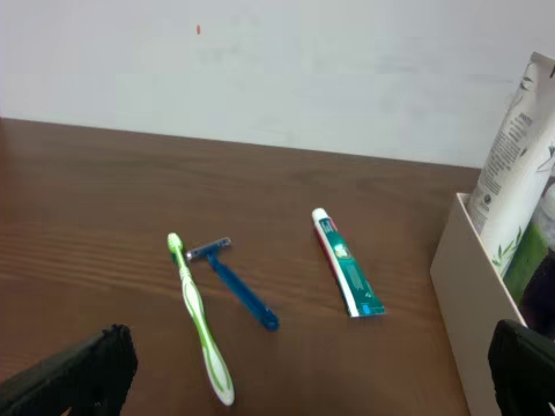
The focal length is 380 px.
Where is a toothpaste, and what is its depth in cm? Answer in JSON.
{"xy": [361, 299], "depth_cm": 32.5}
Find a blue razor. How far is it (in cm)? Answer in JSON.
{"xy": [206, 252], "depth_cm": 37.0}
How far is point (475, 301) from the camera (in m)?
0.266
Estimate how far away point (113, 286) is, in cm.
32.8
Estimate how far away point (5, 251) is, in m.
0.355
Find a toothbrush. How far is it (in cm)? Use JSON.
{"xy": [220, 377], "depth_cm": 25.1}
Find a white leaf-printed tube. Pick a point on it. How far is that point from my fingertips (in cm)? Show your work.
Where the fingertips would meet: at (299, 341), depth ≈ 9.5 cm
White leaf-printed tube: at (553, 86), depth ≈ 24.3 cm
Forward = object depth - fingertip depth = 24.3 - 9.5 = 14.8 cm
Right of the fingertips ≈ 16.4 cm
Down from the fingertips ≈ -11.4 cm
Total distance = sqrt(forward^2 + right^2 + down^2) = sqrt(14.8^2 + 16.4^2 + (-11.4)^2) = 24.9 cm
